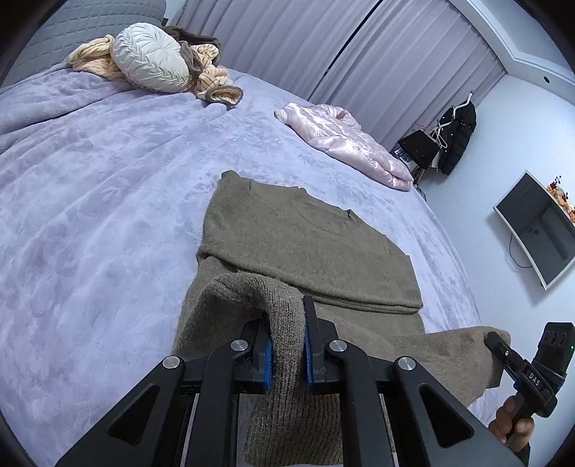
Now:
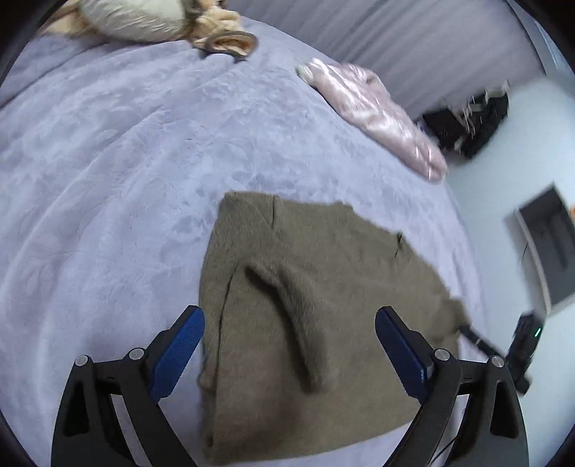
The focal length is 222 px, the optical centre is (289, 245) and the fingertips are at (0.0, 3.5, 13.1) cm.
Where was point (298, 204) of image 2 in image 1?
[266, 184]
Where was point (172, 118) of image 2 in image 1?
[191, 139]
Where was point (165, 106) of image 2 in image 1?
[185, 133]
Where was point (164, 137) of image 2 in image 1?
[188, 147]
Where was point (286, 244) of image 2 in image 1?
[258, 197]
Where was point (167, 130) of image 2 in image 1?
[189, 144]
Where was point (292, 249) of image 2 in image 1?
[261, 201]
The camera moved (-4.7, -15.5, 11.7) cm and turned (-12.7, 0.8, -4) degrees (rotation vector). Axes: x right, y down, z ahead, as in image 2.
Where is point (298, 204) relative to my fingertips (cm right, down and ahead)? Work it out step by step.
Same point in image 1: (266, 184)
Lens distortion: small
Corrected for the turn = (266, 184) rotated by (12.7, -0.8, 4) degrees = (267, 125)
Shift in y = 125 - 204 = -79 px
Pixels from centre = 125 - 245 = -120 px
Depth = (focal length * move down - pixels from centre * move ahead) / shift = (222 * (-15.5) - (-120) * 11.7) / (-79) = (-3441 - (-1404)) / (-79) = -2037 / (-79) = 25.8 cm
Right of the camera = (x - centre x) * depth / focal length = (298 - 289) * 25.8 / 222 = 1.0 cm
Down from the camera = (y - centre y) * depth / focal length = (204 - 245) * 25.8 / 222 = -4.8 cm
From the fingertips = (right, down, depth) - fingertips = (1.0, -4.8, 25.8) - (0.0, 3.5, 13.1) = (1.0, -8.3, 12.7) cm
Between the fingers? no
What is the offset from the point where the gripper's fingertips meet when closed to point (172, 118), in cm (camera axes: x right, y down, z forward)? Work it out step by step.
Same point in image 1: (191, 139)
Lens distortion: too large to triangulate
Estimated depth: about 19.9 cm
Right of the camera: about -13.6 cm
Down from the camera: about -14.7 cm
From the fingertips = (right, down, depth) - fingertips = (-13.6, -14.7, 19.9) - (0.0, 3.5, 13.1) = (-13.6, -18.2, 6.8) cm
Between the fingers? no
